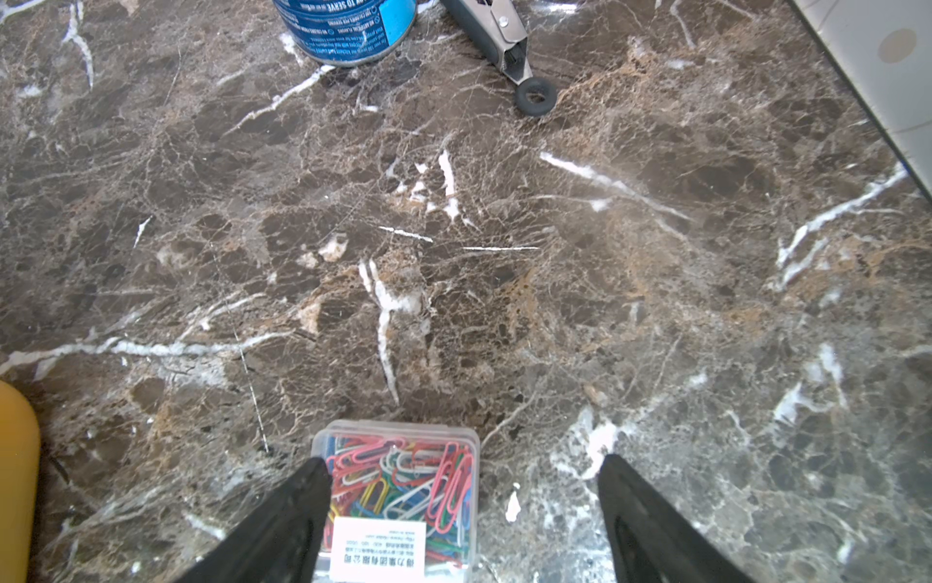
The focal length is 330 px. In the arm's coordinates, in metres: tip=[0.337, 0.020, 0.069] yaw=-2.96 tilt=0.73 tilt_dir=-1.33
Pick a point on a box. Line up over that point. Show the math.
Box: at (403, 468)
Going straight down, the gripper lands at: (471, 450)
Gap right in the picture: about -0.028 m
Gap up in the picture: about -0.007 m
Picture right, in the arm's axes = (cos(yaw), sin(yaw)) = (cos(-2.96), sin(-2.96)) = (-0.984, -0.181)
Picture up, in the arm's axes = (-sin(yaw), cos(yaw)) = (0.181, -0.984)
Move = gap right * picture right + gap up * picture up = -0.028 * (-0.984, -0.181) + (-0.007) * (0.181, -0.984) = (0.026, 0.012) m
New position = tip + move = (0.337, 0.020) + (0.026, 0.012) = (0.363, 0.032) m
Distance to move = sqrt(0.026^2 + 0.012^2) = 0.029 m
Lined up already (within 0.02 m)? 0.029 >= 0.02, so no
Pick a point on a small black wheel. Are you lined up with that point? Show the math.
Small black wheel: at (535, 94)
Going straight down, the gripper lands at: (471, 450)
Gap right in the picture: about 0.037 m
Gap up in the picture: about 0.174 m
Picture right, in the arm's axes = (cos(yaw), sin(yaw)) = (cos(-2.96), sin(-2.96)) = (-0.984, -0.181)
Picture up, in the arm's axes = (-sin(yaw), cos(yaw)) = (0.181, -0.984)
Move = gap right * picture right + gap up * picture up = 0.037 * (-0.984, -0.181) + 0.174 * (0.181, -0.984) = (-0.005, -0.178) m
New position = tip + move = (0.337, 0.020) + (-0.005, -0.178) = (0.332, -0.158) m
Distance to move = sqrt((-0.005)^2 + (-0.178)^2) = 0.178 m
Lined up (within 0.02 m)? 0.178 >= 0.02, so no
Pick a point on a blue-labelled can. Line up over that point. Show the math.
Blue-labelled can: at (347, 33)
Going straight down, the gripper lands at: (471, 450)
Gap right in the picture: about -0.069 m
Gap up in the picture: about 0.200 m
Picture right, in the arm's axes = (cos(yaw), sin(yaw)) = (cos(-2.96), sin(-2.96)) = (-0.984, -0.181)
Picture up, in the arm's axes = (-sin(yaw), cos(yaw)) = (0.181, -0.984)
Move = gap right * picture right + gap up * picture up = -0.069 * (-0.984, -0.181) + 0.200 * (0.181, -0.984) = (0.104, -0.184) m
New position = tip + move = (0.337, 0.020) + (0.104, -0.184) = (0.441, -0.164) m
Distance to move = sqrt(0.104^2 + (-0.184)^2) = 0.211 m
Lined up already (within 0.02 m)? 0.211 >= 0.02, so no
